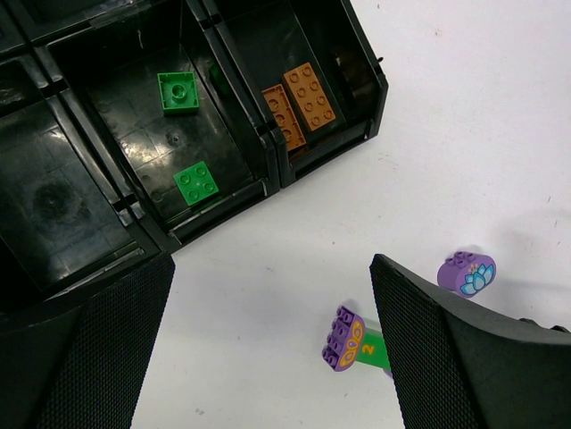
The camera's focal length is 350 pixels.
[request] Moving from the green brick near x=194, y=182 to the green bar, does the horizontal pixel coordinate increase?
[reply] Yes
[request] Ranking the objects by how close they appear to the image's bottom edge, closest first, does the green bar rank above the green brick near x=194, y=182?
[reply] Yes
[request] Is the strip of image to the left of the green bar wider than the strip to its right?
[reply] Yes
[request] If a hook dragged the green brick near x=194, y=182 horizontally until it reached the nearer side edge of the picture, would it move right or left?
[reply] Left
